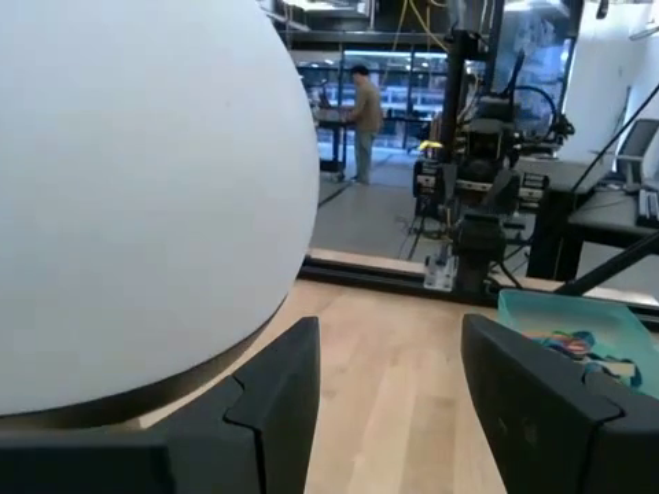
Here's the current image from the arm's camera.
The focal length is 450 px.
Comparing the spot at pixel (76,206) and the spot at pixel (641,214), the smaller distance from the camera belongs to the spot at pixel (76,206).
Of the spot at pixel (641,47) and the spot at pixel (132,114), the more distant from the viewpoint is the spot at pixel (641,47).
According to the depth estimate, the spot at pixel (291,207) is 17.3 centimetres from the camera.
